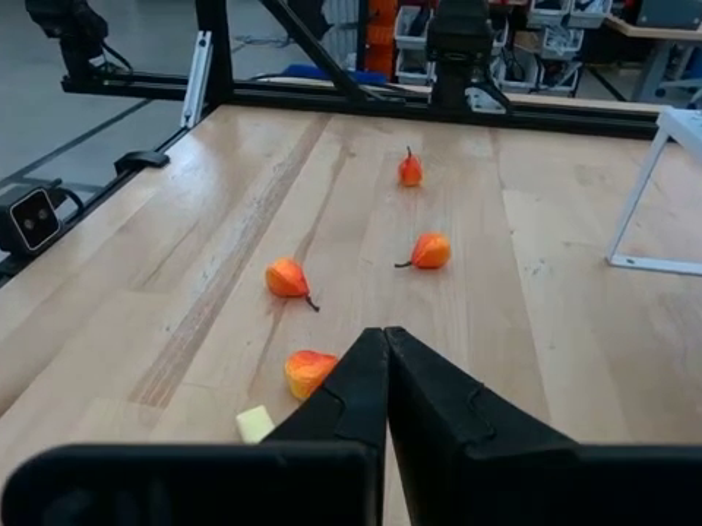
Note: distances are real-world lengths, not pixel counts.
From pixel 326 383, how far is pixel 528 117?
72.0 centimetres

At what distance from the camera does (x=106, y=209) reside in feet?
1.570

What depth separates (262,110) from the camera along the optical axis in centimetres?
74.2

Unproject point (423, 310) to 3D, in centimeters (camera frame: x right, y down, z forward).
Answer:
(5.6, 3.7, 37.5)

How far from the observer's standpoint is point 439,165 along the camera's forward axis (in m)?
0.595

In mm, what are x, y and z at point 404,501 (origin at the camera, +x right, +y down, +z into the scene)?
(28, 127, 251)

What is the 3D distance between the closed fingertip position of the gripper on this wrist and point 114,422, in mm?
240

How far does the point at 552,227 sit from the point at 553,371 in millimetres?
203

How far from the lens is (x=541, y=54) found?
2046mm

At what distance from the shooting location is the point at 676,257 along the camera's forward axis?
447 mm

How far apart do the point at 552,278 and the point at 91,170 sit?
8.291ft

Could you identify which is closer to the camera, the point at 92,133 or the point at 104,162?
the point at 104,162

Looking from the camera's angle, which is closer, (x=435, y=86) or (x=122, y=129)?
(x=435, y=86)

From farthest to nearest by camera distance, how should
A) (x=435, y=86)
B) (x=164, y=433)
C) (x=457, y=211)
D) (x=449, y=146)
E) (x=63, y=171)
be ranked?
(x=63, y=171), (x=435, y=86), (x=449, y=146), (x=457, y=211), (x=164, y=433)

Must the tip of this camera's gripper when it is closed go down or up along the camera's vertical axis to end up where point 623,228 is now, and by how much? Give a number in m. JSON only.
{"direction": "up", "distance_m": 0.048}

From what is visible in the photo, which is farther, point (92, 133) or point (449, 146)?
point (92, 133)

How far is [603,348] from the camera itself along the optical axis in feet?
1.146

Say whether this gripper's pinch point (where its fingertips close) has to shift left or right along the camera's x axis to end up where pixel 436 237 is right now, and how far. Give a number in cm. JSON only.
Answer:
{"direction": "right", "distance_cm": 6.7}

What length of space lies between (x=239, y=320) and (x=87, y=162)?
252.9 centimetres

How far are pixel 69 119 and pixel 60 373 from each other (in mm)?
3218

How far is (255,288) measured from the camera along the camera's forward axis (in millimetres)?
387

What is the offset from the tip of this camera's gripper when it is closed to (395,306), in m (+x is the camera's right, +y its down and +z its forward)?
(0.028, 0.015, 0.269)

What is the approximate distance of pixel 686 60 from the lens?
3.207 metres

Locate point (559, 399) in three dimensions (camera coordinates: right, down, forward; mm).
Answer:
(135, 89, 311)

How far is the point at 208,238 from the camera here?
444 millimetres

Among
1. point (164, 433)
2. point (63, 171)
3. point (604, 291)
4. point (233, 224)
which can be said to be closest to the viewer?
point (164, 433)

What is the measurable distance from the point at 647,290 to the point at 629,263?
35 millimetres
